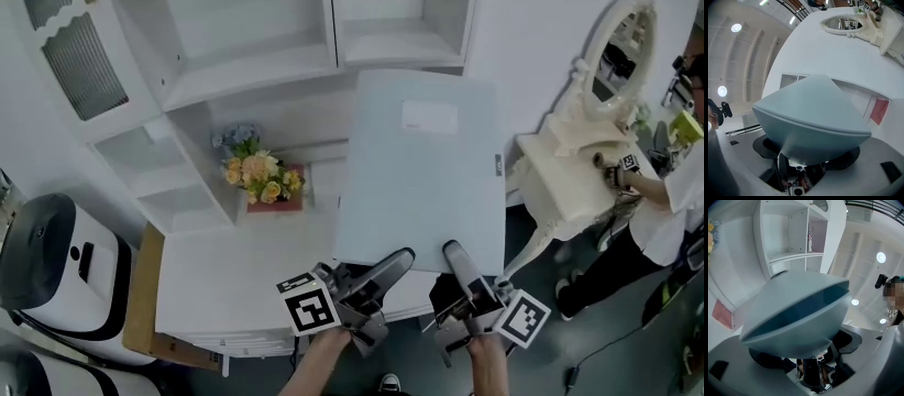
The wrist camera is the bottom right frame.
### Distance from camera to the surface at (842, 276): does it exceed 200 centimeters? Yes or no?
Yes

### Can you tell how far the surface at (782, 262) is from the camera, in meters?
0.557 meters from the camera.

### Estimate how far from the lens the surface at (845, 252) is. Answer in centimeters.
The surface at (845, 252) sits about 309.1 centimeters away.

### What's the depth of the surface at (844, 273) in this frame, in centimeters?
About 410.7 centimeters from the camera.

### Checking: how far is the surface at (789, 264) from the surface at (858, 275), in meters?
Just about 5.062 meters.

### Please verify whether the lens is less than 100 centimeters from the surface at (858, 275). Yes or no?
No

